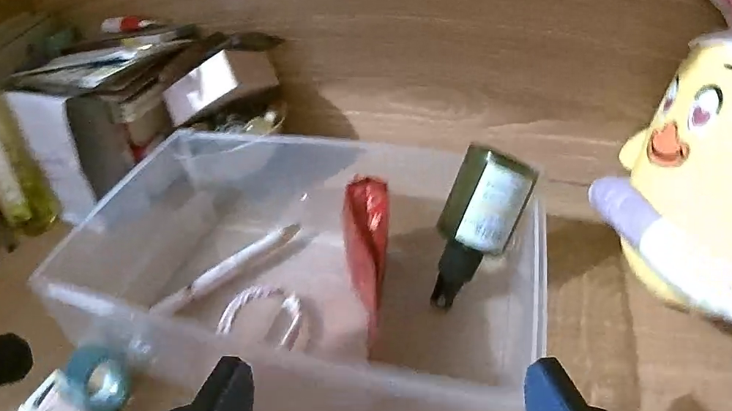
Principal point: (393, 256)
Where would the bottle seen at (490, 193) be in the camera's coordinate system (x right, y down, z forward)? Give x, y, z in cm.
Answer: (5.3, -3.0, 22.4)
